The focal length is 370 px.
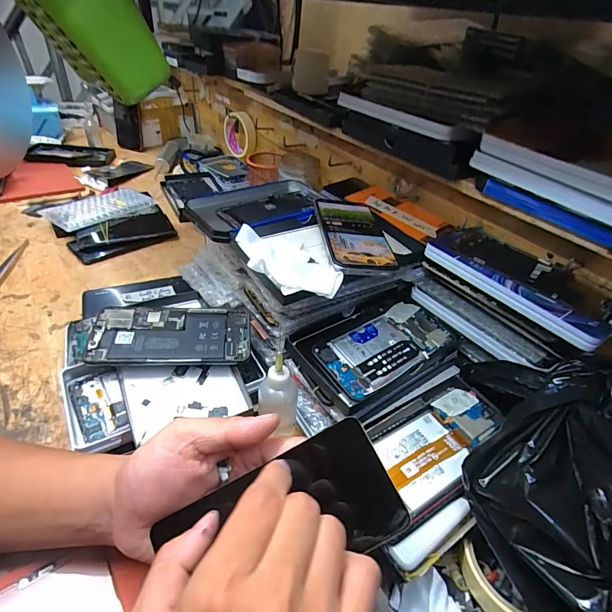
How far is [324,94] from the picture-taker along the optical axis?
1.897 ft

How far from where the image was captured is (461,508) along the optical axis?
28.8 centimetres

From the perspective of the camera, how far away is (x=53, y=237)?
60.5 cm

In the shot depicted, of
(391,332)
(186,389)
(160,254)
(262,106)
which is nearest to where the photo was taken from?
(186,389)

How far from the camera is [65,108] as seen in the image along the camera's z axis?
3.229ft

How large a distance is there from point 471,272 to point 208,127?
85.2 cm

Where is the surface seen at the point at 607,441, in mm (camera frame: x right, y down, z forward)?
(167, 75, 205)

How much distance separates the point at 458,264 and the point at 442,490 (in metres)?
0.214

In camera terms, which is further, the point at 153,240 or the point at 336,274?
the point at 153,240

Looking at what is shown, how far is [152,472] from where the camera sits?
22.7cm

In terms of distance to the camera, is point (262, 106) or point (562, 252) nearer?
point (562, 252)

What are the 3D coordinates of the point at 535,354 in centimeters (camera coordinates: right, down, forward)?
(22.6, 4.7, 36.5)

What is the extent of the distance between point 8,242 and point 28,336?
232mm

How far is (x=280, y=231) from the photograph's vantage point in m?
0.423

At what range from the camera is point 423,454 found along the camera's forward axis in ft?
1.013

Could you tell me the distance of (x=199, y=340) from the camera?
0.381 meters

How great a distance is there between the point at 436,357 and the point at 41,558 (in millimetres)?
378

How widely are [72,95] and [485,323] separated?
1.216 meters

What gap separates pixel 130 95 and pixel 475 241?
14.95 inches

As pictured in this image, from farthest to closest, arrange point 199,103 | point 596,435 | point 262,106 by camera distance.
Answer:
point 199,103, point 262,106, point 596,435

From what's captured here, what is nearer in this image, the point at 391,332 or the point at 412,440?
the point at 412,440

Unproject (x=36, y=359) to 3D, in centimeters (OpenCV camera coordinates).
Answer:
(-29.9, 6.0, 41.1)

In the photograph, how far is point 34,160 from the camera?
0.795 metres
